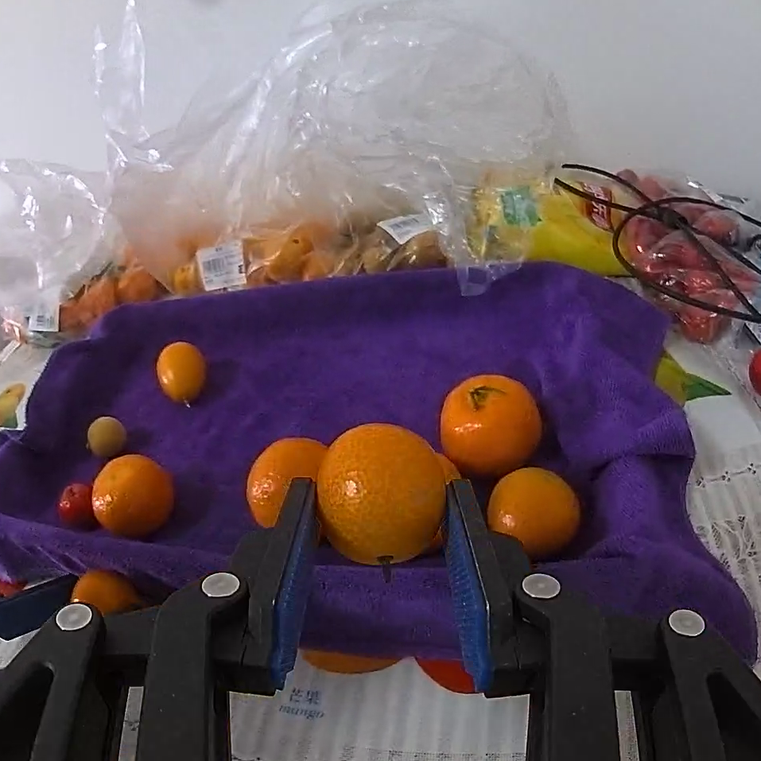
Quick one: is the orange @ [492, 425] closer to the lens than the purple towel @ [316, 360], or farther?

closer

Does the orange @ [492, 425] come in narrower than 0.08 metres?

yes

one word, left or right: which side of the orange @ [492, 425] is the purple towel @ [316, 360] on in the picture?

left

